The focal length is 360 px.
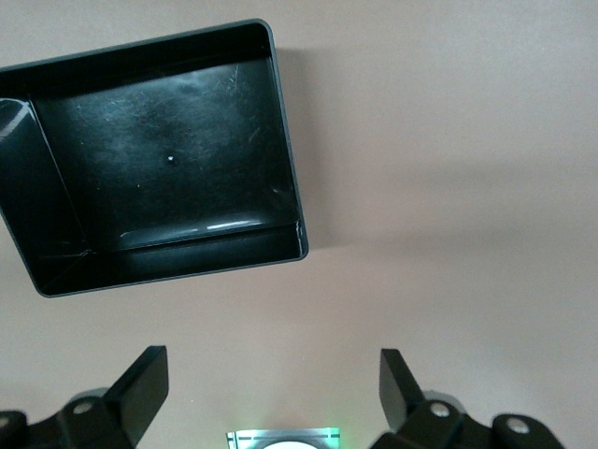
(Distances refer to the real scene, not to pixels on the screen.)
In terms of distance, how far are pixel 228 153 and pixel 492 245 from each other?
14.76 inches

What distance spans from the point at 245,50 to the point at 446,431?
42.4cm

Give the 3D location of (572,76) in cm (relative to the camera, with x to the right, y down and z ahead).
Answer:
(32.2, -17.8, 42.5)

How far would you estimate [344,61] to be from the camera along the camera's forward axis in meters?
0.422

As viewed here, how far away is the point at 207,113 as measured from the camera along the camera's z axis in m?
0.440

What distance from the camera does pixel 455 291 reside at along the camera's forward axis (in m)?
0.514

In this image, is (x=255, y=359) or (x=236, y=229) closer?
(x=236, y=229)

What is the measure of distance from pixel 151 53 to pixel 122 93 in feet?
0.279

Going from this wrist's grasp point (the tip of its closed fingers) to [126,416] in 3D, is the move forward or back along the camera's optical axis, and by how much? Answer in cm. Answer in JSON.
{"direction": "back", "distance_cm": 4.9}

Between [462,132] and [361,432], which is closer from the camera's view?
[462,132]

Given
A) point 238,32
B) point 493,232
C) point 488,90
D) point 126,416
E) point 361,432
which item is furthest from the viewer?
point 361,432

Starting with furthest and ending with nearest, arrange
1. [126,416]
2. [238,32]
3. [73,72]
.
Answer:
[73,72] → [238,32] → [126,416]

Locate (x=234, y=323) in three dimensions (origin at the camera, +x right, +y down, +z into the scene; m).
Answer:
(-0.098, 0.143, 0.533)

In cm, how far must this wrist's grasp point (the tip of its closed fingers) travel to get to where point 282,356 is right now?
41.3

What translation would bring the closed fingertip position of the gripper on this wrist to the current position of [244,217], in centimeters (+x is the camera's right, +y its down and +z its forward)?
(-6.5, -7.1, 31.9)

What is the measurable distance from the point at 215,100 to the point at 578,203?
1.597 ft

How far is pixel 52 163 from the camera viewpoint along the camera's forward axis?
45.9 centimetres

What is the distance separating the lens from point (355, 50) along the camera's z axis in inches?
16.48

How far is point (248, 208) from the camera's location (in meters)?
0.478

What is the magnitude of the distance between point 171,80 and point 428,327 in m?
0.484

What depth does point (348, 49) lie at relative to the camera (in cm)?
41.8

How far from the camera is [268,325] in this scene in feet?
1.754

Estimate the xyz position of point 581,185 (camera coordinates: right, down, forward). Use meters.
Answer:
(0.364, -0.052, 0.465)

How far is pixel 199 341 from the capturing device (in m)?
0.544

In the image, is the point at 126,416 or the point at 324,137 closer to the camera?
the point at 126,416

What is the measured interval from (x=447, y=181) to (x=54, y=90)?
1.635 feet

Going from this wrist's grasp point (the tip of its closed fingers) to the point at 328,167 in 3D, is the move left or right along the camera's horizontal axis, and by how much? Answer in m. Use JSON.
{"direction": "right", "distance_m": 0.045}
